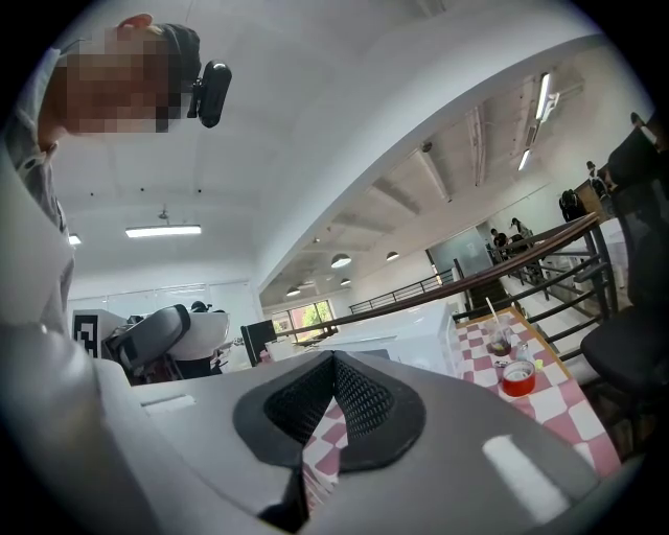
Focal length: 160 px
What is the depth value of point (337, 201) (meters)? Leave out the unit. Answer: 1.754
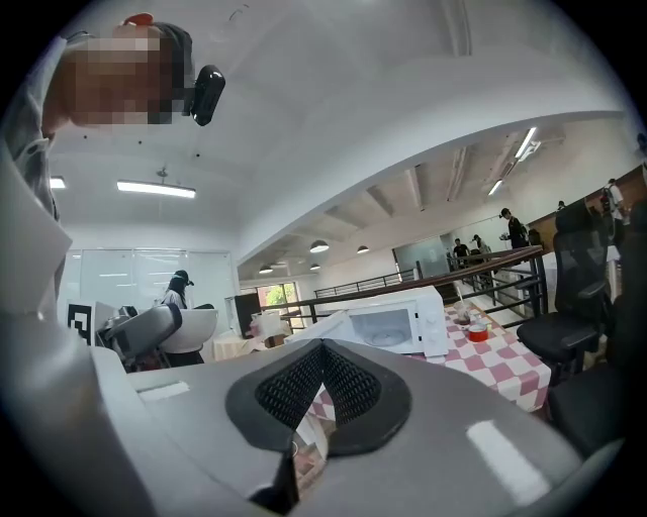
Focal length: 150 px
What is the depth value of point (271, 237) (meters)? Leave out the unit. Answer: 2.815
